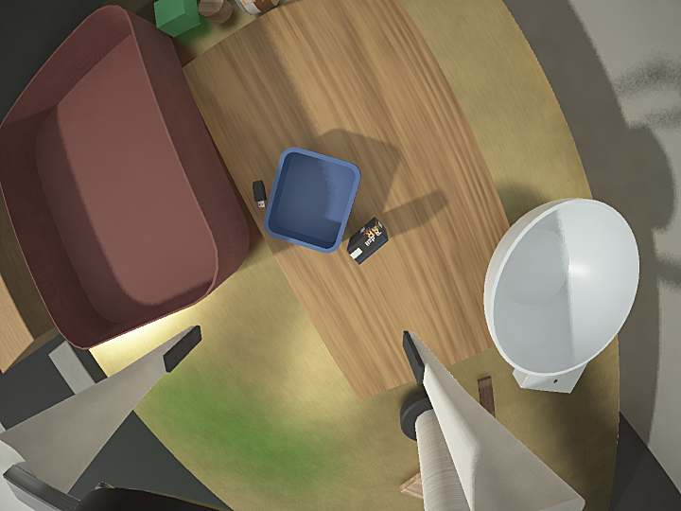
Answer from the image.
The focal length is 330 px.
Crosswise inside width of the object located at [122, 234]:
308 millimetres
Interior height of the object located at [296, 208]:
27 millimetres
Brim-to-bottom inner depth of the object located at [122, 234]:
80 millimetres
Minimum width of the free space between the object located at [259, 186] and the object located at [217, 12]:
193 millimetres
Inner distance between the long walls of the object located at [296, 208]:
70 millimetres
